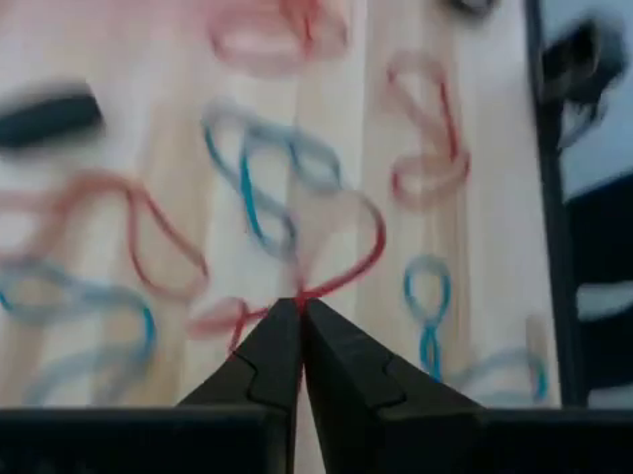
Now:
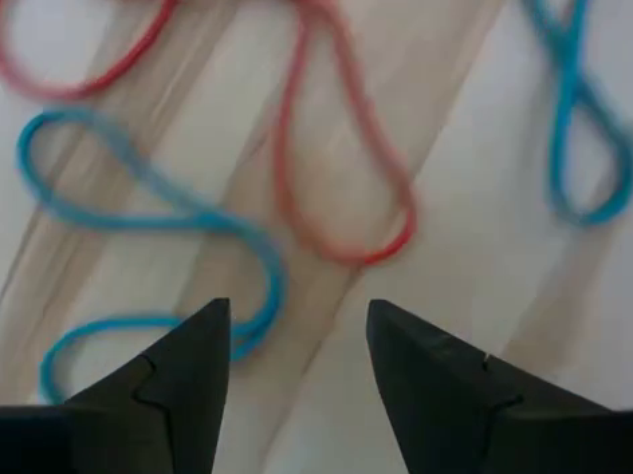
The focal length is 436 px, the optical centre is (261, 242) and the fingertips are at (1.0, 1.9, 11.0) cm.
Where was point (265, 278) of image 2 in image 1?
[143, 319]
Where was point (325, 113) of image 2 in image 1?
[152, 234]
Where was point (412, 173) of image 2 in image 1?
[200, 250]
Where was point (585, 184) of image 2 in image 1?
[275, 237]
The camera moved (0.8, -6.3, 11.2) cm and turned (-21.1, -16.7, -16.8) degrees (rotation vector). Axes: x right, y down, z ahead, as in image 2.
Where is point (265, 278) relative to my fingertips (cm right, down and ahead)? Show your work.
In image 1: (143, 319)
Lens distortion: small
Without the rotation = (143, 319) rotated by (21.1, 16.7, 16.8) degrees = (279, 140)
Disparity in y = 140 − 278 = -138 px
Pixels from centre = 140 − 242 = -102 px
Depth = (focal length × move down − pixels from centre × move ahead) / disparity = (436 × (-6.3) − (-102) × 11.2) / (-138) = (-2746.8 − (-1142.4)) / (-138) = -1604.4 / (-138) = 11.6 cm
Right of the camera = (x − centre x) × depth / focal length = (265 − 261) × 11.6 / 436 = 0.1 cm
Down from the camera = (y − centre y) × depth / focal length = (278 − 242) × 11.6 / 436 = 1.0 cm
Offset = (right, down, depth) − fingertips = (0.1, 1.0, 11.6) − (1.0, 1.9, 11.0) = (-0.9, -0.9, 0.6) cm
Would closing now pinch that exact spot? maybe
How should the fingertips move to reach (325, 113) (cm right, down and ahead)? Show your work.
In image 1: (152, 234)
Lens distortion: small
Without the rotation = (152, 234) rotated by (21.1, 16.7, 16.8) degrees = (309, 53)
Disparity in y = 53 − 113 = -60 px
Pixels from centre = 53 − 242 = -189 px
Depth = (focal length × move down − pixels from centre × move ahead) / disparity = (436 × (-6.3) − (-189) × 11.2) / (-60) = (-2746.8 − (-2116.8)) / (-60) = -630 / (-60) = 10.5 cm
Right of the camera = (x − centre x) × depth / focal length = (325 − 261) × 10.5 / 436 = 1.5 cm
Down from the camera = (y − centre y) × depth / focal length = (113 − 242) × 10.5 / 436 = -3.1 cm
Offset = (right, down, depth) − fingertips = (1.5, -3.1, 10.5) − (1.0, 1.9, 11.0) = (0.5, -5.0, -0.5) cm
Would closing now pinch that exact spot? no
